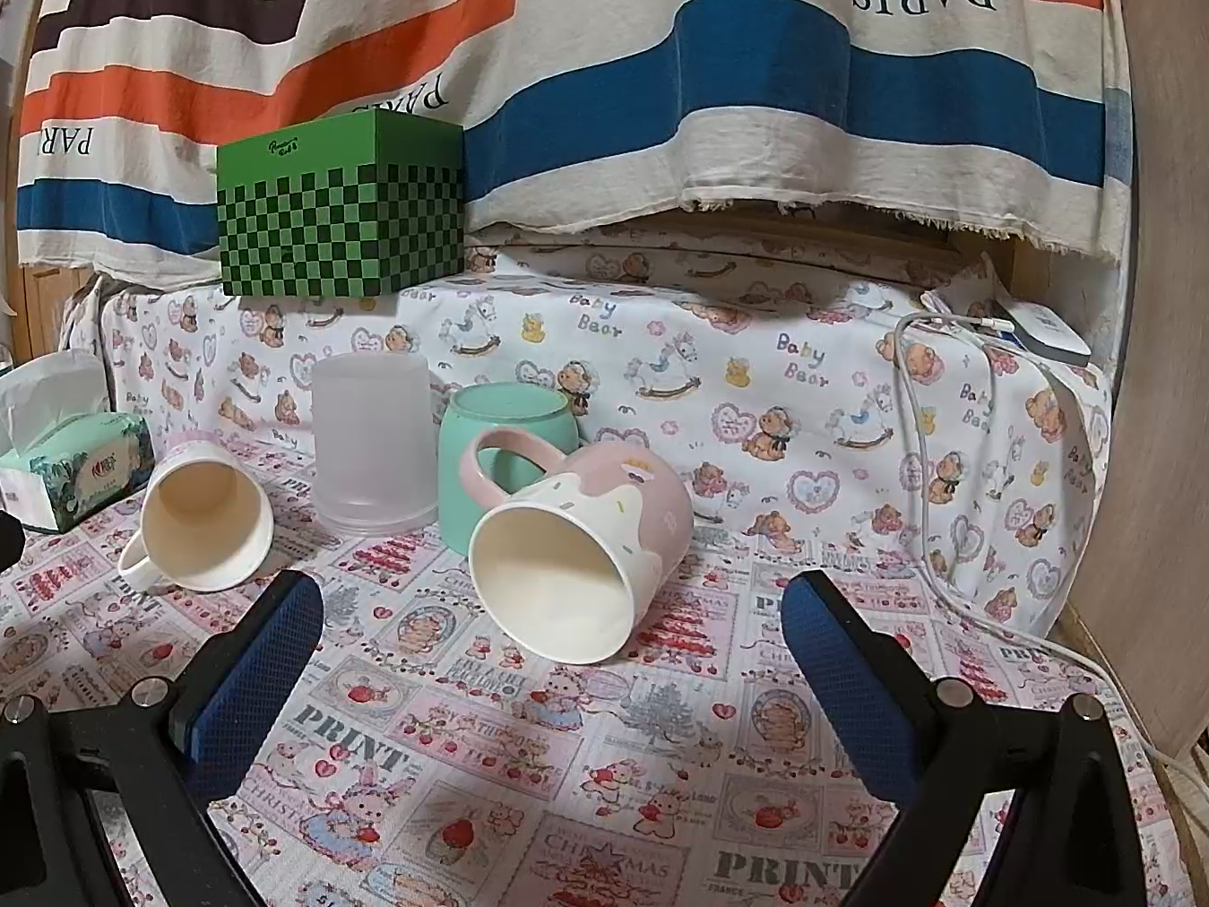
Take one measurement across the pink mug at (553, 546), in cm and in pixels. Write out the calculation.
Physical span ≈ 9.5 cm
Endpoints: (471, 537), (678, 562)
Span in the image = √((678 − 471)² + (562 − 537)²) = 209 px
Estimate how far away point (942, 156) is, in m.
0.260
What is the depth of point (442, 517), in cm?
33.8
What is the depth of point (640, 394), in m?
0.349
